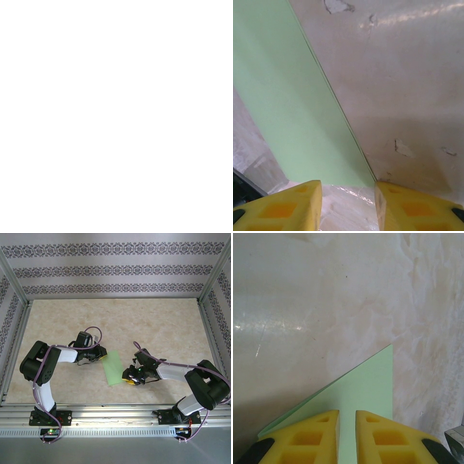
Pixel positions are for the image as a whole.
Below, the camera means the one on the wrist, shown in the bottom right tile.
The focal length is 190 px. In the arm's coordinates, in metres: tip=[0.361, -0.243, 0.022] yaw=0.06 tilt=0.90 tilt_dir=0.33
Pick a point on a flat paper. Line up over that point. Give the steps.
Flat paper: pixel (368, 387)
Spot straight below the gripper: (334, 413)
Error right in the image ≈ 0.029 m
Error up in the image ≈ 0.005 m
Image right, in the arm's axes = (cos(yaw), sin(yaw)) = (cos(0.06), sin(0.06)) = (0.998, 0.060)
Image up, in the arm's axes = (-sin(yaw), cos(yaw)) = (-0.060, 0.998)
Move = error right * image right + error up * image up = 0.029 * (0.998, 0.060) + 0.005 * (-0.060, 0.998) = (0.029, 0.007) m
Goal = tip + move = (0.361, -0.243) + (0.029, 0.007) = (0.390, -0.236) m
Distance to move = sqrt(0.029^2 + 0.007^2) = 0.030 m
Lined up already (within 0.02 m)? 0.030 >= 0.02, so no
